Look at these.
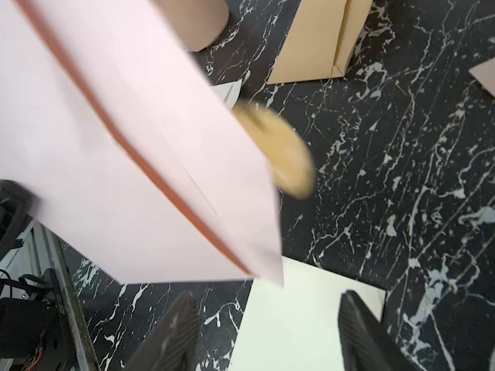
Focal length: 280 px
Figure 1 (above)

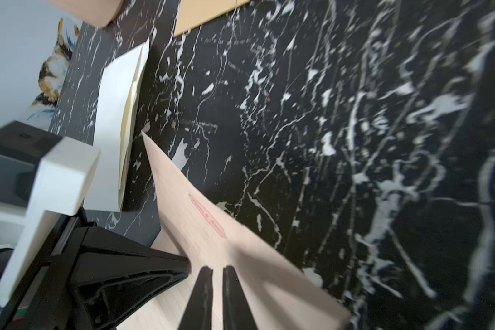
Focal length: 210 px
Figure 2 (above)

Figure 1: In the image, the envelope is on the right.
